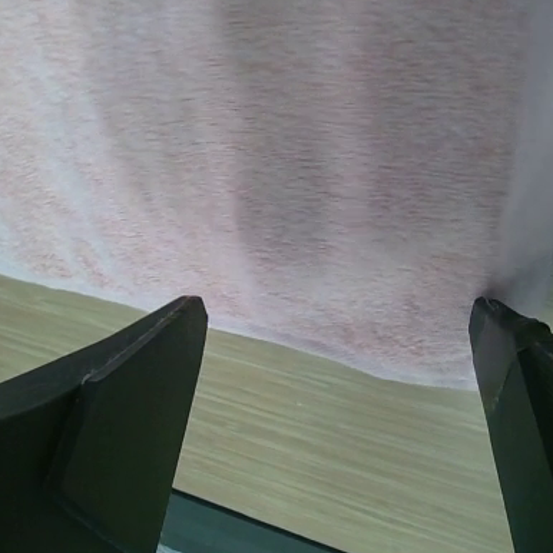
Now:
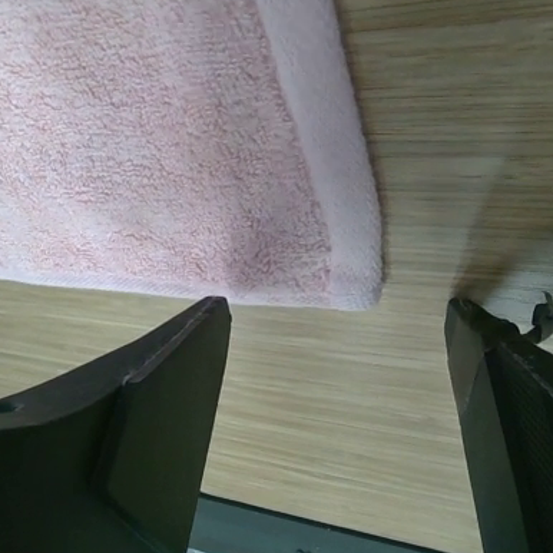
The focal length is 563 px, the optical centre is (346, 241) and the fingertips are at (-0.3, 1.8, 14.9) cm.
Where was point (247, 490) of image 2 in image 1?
[294, 519]
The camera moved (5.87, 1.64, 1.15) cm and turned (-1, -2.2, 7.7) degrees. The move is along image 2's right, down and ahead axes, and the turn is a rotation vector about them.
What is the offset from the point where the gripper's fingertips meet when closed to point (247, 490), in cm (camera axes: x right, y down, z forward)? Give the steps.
In image 1: (294, 519)
Lens distortion: small
Without the rotation = (294, 519) rotated by (1, 2.2, -7.7) degrees = (353, 509)
Disparity in x = 353 - 247 = 106 px
Pixels from centre = 353 - 346 = 7 px
Depth = (focal length * move right - pixels from centre * move ahead) / disparity = (563 * 5.87 - 7 * 1.15) / 106 = (3304.81 - 8.05) / 106 = 3296.76 / 106 = 31.1 cm
Right of the camera = (x - centre x) * depth / focal length = (247 - 346) * 31.1 / 563 = -5.5 cm
Down from the camera = (y - centre y) * depth / focal length = (490 - 241) * 31.1 / 563 = 13.8 cm
From the fingertips = (right, down, depth) - fingertips = (-5.5, 13.8, 31.1) - (-0.3, 1.8, 14.9) = (-5.2, 12.0, 16.2) cm
Between the fingers? no
